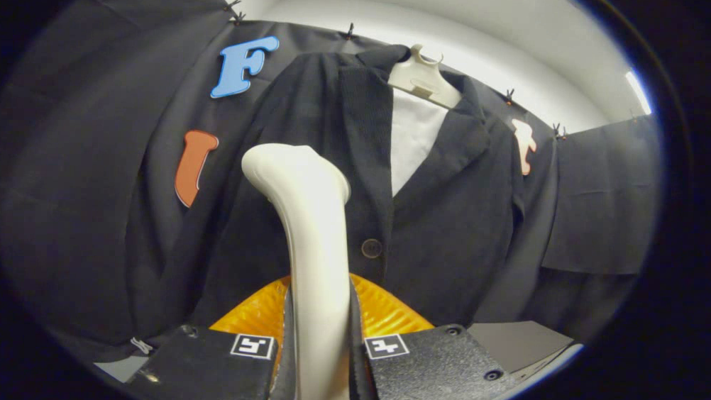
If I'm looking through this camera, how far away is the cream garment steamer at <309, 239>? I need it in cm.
12.0 cm
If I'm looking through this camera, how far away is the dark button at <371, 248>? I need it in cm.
22.8 cm
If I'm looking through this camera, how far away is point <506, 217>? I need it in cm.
28.0 cm
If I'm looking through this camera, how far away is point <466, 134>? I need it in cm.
27.0 cm
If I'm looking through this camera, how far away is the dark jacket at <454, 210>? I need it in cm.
26.0 cm
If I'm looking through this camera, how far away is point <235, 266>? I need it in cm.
20.5 cm
